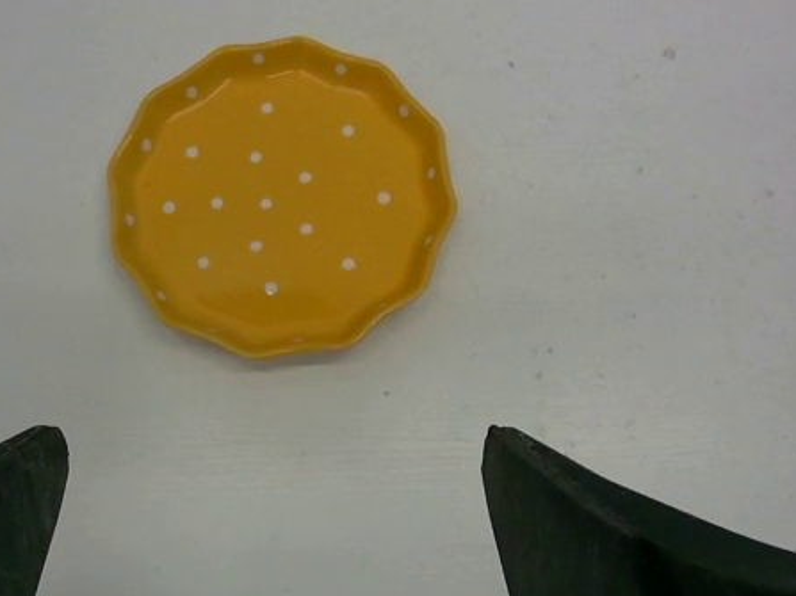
The orange dotted plate @ [280, 196] — how far ahead of the fingertips along the approach axis (mm)? Just the number. -> 246
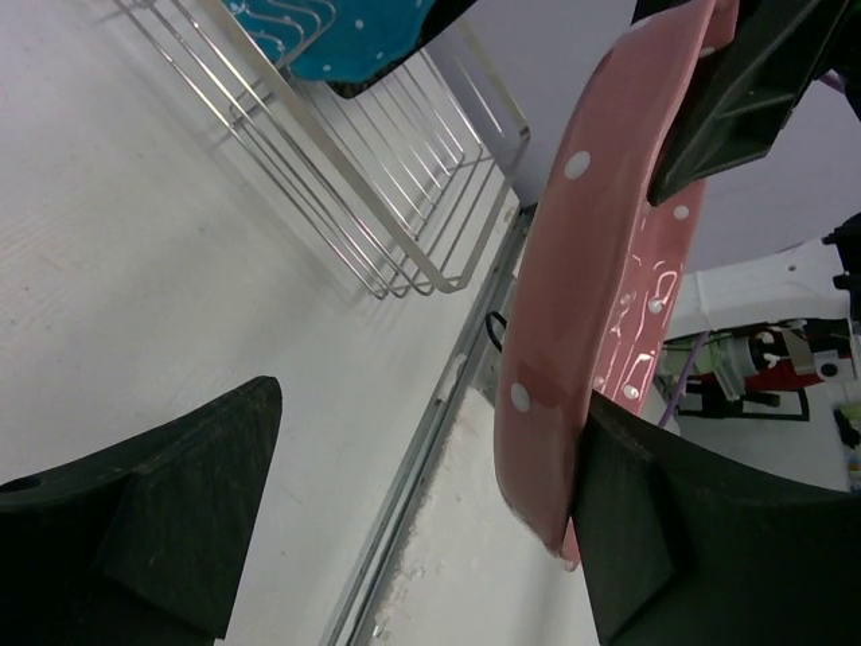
The blue round plate @ [337, 34] — how far ahead of the fingertips along the approach axis (mm)? Just the number. -> 393
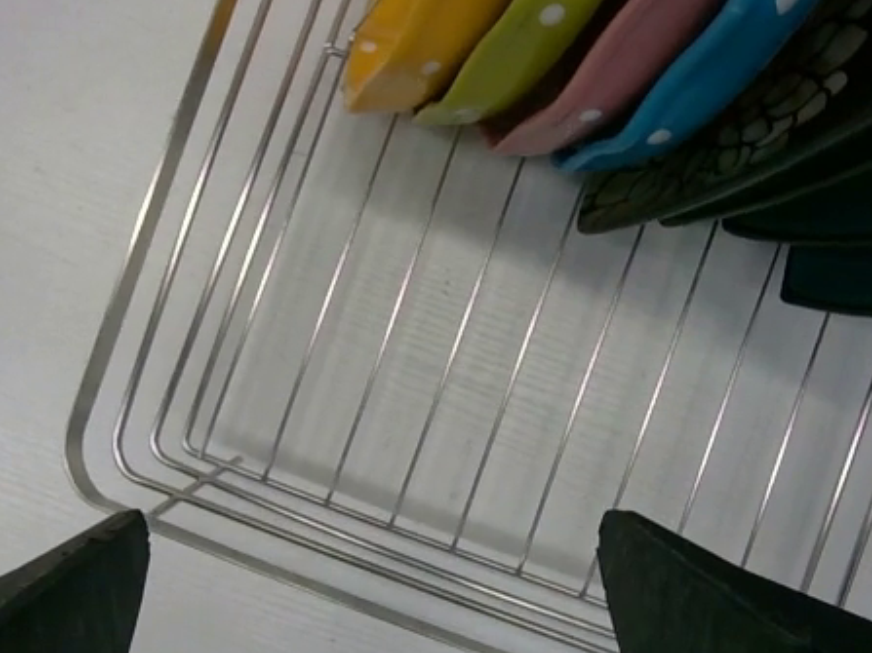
The orange plate @ [430, 6] — how far ahead of the fingertips along the approach axis (mm)? Just the number. -> 169
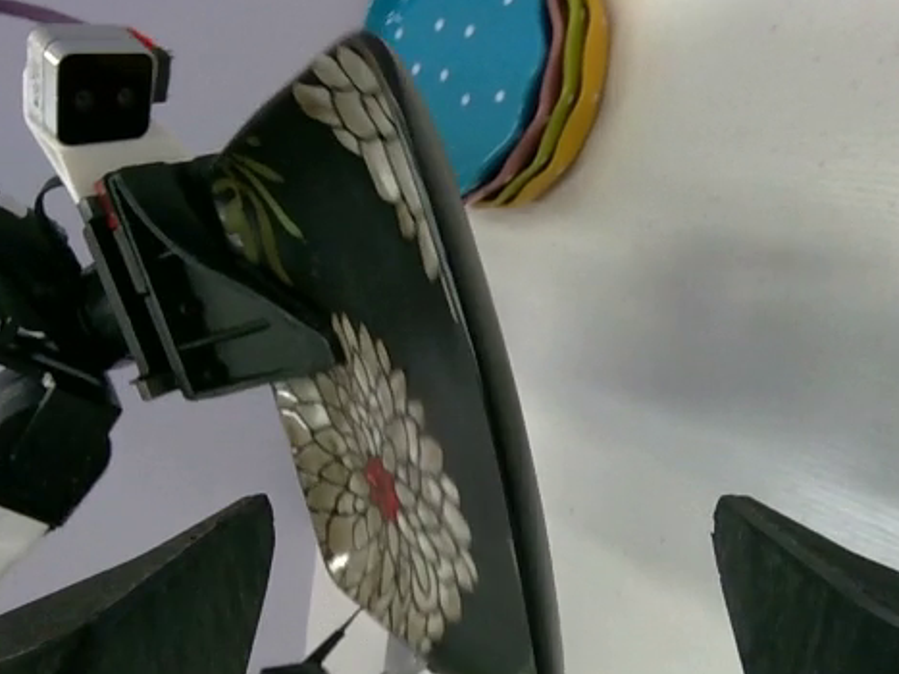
The plate @ [380, 490] — how far ahead of the fingertips along the approach axis (mm)? Just the number. -> 81
